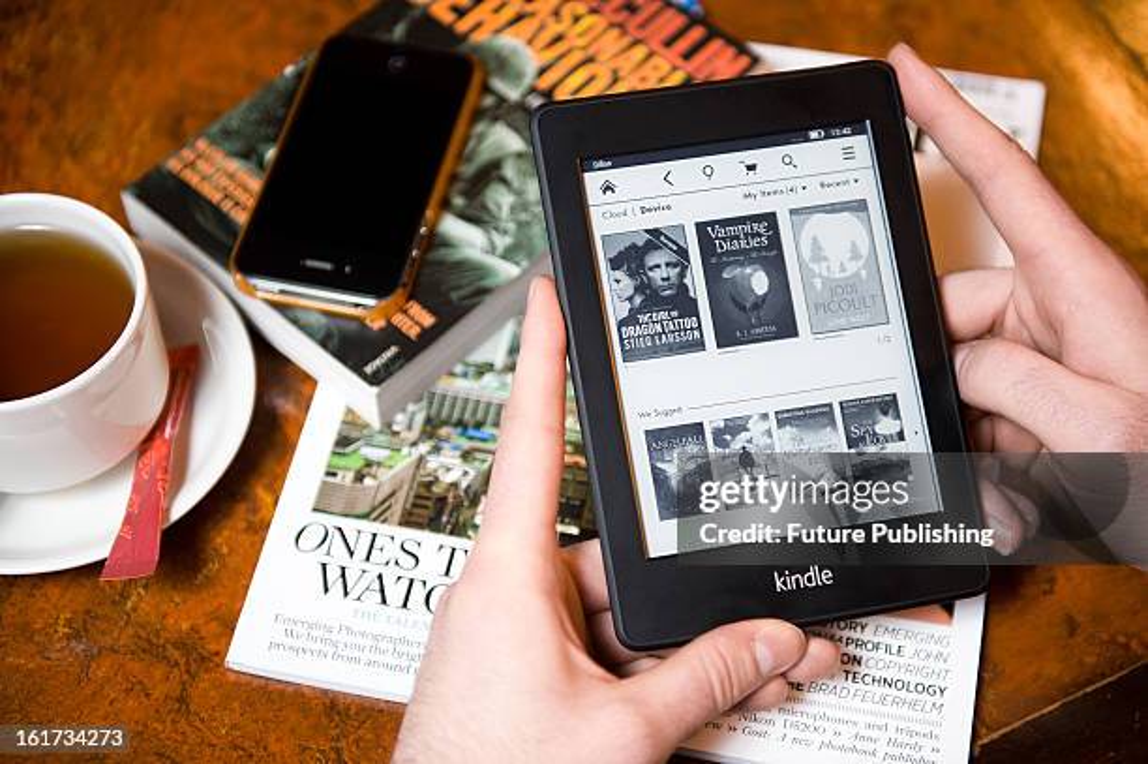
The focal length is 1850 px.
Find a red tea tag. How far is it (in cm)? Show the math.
Position in the image: (152, 477)
Edge pixels: (126, 577), (188, 346)
Size in the image = √((188 - 126)² + (577 - 346)²) = 239 px
Actual size ≈ 8.1 cm
Depth = focal length × actual size / size in the image = 1850 × 8.1 / 239 = 62.7 cm
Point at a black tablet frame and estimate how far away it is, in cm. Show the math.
Position in the image: (740, 117)
Edge pixels: (711, 83), (773, 612)
Size in the image = √((773 - 711)² + (612 - 83)²) = 533 px
Actual size ≈ 17.1 cm
Depth = focal length × actual size / size in the image = 1850 × 17.1 / 533 = 59.4 cm
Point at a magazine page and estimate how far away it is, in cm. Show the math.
Position in the image: (385, 530)
Edge pixels: (269, 672), (516, 320)
Size in the image = √((516 - 269)² + (672 - 320)²) = 430 px
Actual size ≈ 15.1 cm
Depth = focal length × actual size / size in the image = 1850 × 15.1 / 430 = 65.0 cm
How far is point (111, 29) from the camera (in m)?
0.747
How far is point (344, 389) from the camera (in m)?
0.664
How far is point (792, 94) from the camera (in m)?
0.606
